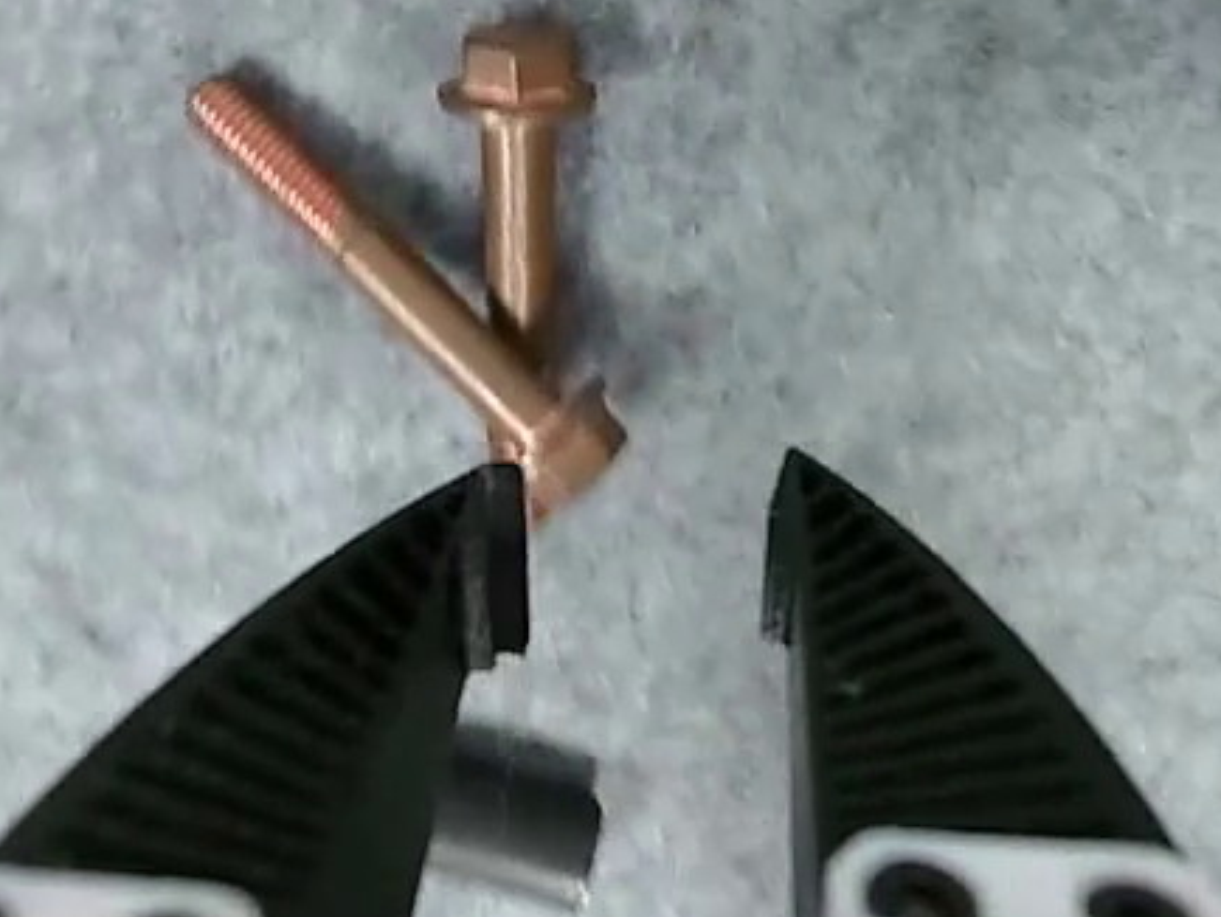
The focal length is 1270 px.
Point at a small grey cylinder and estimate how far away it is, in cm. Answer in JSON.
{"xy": [521, 811], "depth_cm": 20.8}
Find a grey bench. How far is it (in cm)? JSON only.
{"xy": [1056, 57], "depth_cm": 16.6}
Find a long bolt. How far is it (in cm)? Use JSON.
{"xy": [392, 277], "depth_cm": 16.5}
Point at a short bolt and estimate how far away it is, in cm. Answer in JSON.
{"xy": [516, 181], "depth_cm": 16.2}
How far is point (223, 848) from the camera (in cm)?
8.1
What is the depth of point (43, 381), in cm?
18.9
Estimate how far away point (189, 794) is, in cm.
8.6
